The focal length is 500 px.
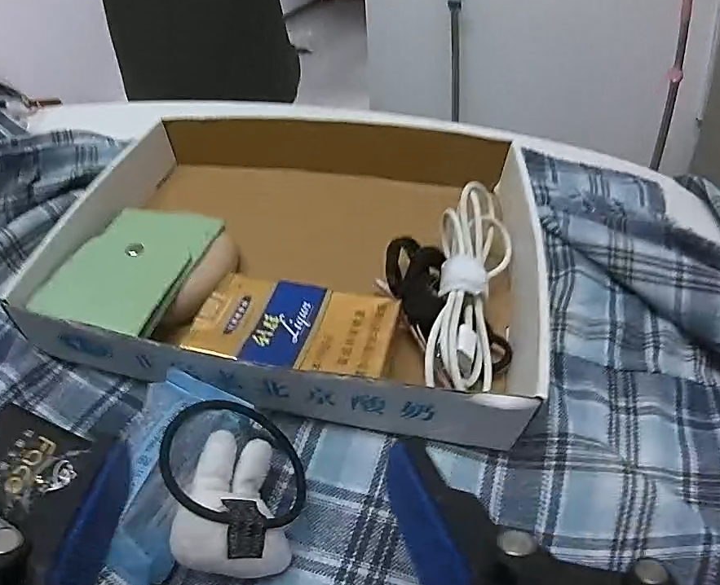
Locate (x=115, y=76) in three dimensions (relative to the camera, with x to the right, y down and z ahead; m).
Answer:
(-1.070, -1.015, 1.948)

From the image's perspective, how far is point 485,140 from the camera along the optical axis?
11.53 inches

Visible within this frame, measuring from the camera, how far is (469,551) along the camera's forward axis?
0.247ft

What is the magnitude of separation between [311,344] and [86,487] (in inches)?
5.24

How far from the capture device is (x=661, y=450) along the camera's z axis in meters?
0.195

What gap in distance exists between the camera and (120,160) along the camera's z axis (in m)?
0.278

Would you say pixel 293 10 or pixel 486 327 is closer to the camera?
pixel 486 327

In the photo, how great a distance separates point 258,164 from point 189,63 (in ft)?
2.669

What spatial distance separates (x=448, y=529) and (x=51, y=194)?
322mm

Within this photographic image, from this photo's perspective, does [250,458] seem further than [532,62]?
No

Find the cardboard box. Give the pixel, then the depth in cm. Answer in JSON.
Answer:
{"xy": [521, 413], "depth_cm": 17.0}

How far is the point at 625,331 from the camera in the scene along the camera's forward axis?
0.244 meters

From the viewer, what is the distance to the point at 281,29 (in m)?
1.049

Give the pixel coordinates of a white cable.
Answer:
(468,291)

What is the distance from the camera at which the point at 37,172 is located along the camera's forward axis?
0.285 m

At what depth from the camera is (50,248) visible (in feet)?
0.735

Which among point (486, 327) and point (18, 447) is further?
point (486, 327)

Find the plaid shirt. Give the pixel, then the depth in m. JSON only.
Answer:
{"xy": [664, 356], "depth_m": 0.231}

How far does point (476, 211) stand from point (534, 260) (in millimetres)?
39

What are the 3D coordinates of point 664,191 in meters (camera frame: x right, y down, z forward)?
(0.253, -0.082, 0.348)

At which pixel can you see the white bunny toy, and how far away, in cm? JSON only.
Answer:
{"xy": [227, 515], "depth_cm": 13.9}

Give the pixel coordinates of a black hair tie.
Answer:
[231,462]
